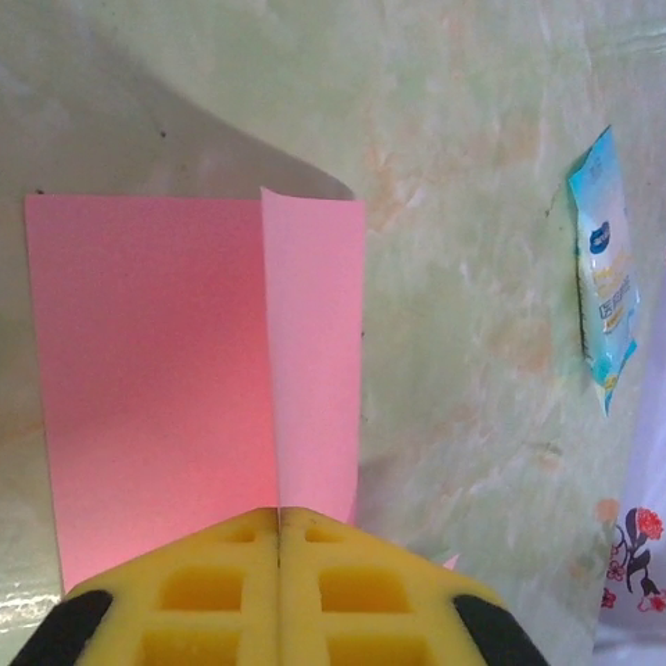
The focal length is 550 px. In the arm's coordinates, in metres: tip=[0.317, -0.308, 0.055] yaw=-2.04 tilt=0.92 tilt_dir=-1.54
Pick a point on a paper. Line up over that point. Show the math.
Paper: at (185, 423)
Where the gripper would land: (150, 451)
Gap right in the picture ≈ 0.009 m
Gap up in the picture ≈ 0.005 m
Picture right, in the arm's axes = (cos(yaw), sin(yaw)) = (cos(-2.04), sin(-2.04)) = (-0.452, -0.892)
Picture up, in the arm's axes = (-sin(yaw), cos(yaw)) = (0.892, -0.452)
Move = gap right × picture right + gap up × picture up = 0.009 × (-0.452, -0.892) + 0.005 × (0.892, -0.452) = (0.000, -0.010) m
Target = tip + move = (0.317, -0.308) + (0.000, -0.010) = (0.317, -0.318) m
Length of the move = √(0.000² + (-0.010)²) = 0.010 m
Lined up to begin with (within 0.02 m)? 0.010 < 0.02, so yes
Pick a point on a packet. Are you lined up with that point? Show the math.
Packet: at (608, 287)
Where the gripper would land: (150, 451)
Gap right in the picture ≈ 0.324 m
Gap up in the picture ≈ 0.030 m
Picture right, in the arm's axes = (cos(yaw), sin(yaw)) = (cos(-2.04), sin(-2.04)) = (-0.452, -0.892)
Picture up, in the arm's axes = (-sin(yaw), cos(yaw)) = (0.892, -0.452)
Move = gap right × picture right + gap up × picture up = 0.324 × (-0.452, -0.892) + 0.030 × (0.892, -0.452) = (-0.120, -0.303) m
Target = tip + move = (0.317, -0.308) + (-0.120, -0.303) = (0.197, -0.611) m
Length of the move = √((-0.120)² + (-0.303)²) = 0.326 m
Lined up (within 0.02 m)? 0.326 ≥ 0.02, so no
